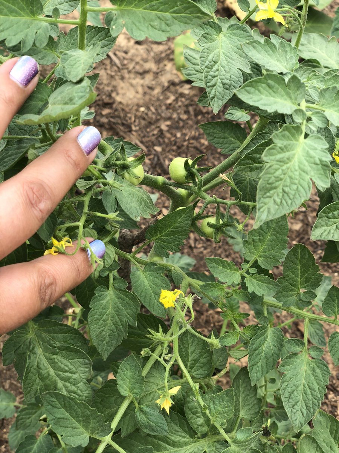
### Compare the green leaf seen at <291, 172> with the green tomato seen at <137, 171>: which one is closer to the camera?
green leaf

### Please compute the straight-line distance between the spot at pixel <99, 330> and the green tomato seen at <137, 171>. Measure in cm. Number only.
7.0

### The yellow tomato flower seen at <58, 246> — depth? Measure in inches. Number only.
10.5

